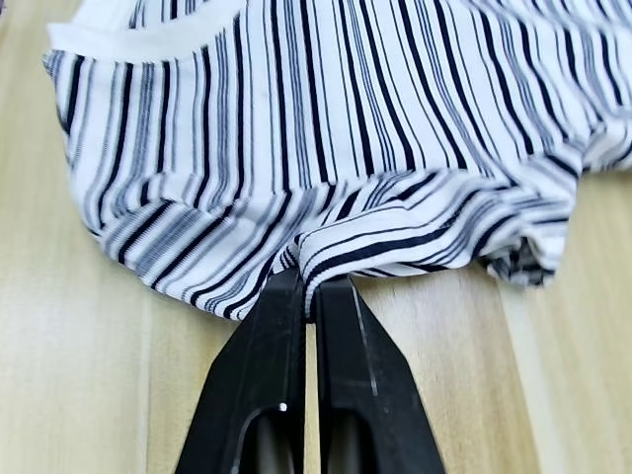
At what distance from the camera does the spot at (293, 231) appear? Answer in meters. 0.12 meters
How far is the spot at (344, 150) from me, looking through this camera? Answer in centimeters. 13 centimeters
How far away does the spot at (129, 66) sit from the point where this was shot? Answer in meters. 0.14 meters
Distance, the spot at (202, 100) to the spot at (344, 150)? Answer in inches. 3 inches
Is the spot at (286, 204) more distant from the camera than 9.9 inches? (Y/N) N
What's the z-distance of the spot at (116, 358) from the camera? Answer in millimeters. 117 millimeters
